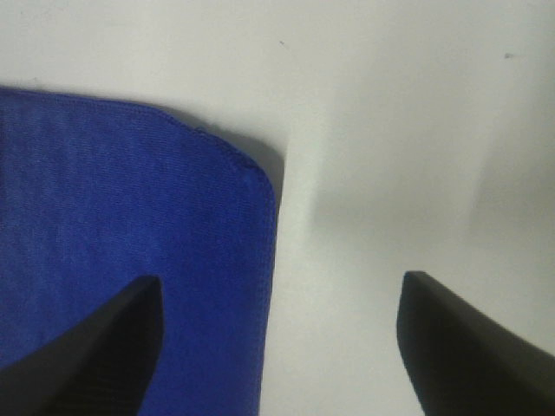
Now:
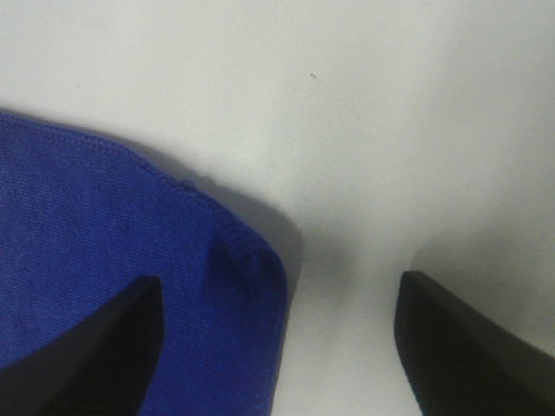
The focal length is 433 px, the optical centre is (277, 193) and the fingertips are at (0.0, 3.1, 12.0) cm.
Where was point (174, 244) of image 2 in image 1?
[195, 176]
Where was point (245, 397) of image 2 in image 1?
[252, 280]
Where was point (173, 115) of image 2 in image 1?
[189, 83]
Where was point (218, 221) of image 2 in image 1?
[226, 154]
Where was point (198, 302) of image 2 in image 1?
[214, 216]
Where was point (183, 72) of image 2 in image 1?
[193, 50]
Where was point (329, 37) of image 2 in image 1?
[290, 15]
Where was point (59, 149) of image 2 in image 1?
[110, 116]
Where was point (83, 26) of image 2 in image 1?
[121, 26]
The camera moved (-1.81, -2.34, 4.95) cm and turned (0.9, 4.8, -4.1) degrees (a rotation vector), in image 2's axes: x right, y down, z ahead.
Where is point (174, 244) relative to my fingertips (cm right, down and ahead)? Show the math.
Match in image 1: (195, 176)
Lens distortion: small
Without the rotation = (195, 176) rotated by (-0.9, -4.8, 4.1) degrees = (158, 175)
Parallax in y = 175 - 244 = -69 px
Pixels from centre = 175 - 193 = -18 px
Depth = (focal length * move down - pixels from centre * move ahead) / parallax = (433 * (-2.34) - (-18) * 4.95) / (-69) = (-1013.22 - (-89.1)) / (-69) = -924.12 / (-69) = 13.4 cm
Right of the camera = (x - centre x) * depth / focal length = (174 - 277) * 13.4 / 433 = -3.2 cm
Down from the camera = (y - centre y) * depth / focal length = (244 - 193) * 13.4 / 433 = 1.6 cm
Offset = (right, down, depth) - fingertips = (-3.2, 1.6, 13.4) - (0.0, 3.1, 12.0) = (-3.2, -1.5, 1.4) cm
If I closed now, would that point be between the fingertips? no
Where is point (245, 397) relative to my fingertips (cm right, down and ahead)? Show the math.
Match in image 1: (252, 280)
Lens distortion: small
Without the rotation = (252, 280) rotated by (-0.9, -4.8, 4.1) degrees = (209, 285)
Parallax in y = 285 - 397 = -112 px
Pixels from centre = 285 - 193 = 92 px
Depth = (focal length * move down - pixels from centre * move ahead) / parallax = (433 * (-2.34) - 92 * 4.95) / (-112) = (-1013.22 - 455.4) / (-112) = -1468.62 / (-112) = 13.1 cm
Right of the camera = (x - centre x) * depth / focal length = (245 - 277) * 13.1 / 433 = -1.0 cm
Down from the camera = (y - centre y) * depth / focal length = (397 - 193) * 13.1 / 433 = 6.2 cm
Offset = (right, down, depth) - fingertips = (-1.0, 6.2, 13.1) - (0.0, 3.1, 12.0) = (-1.0, 3.1, 1.1) cm
If I closed now, would that point be between the fingertips? no
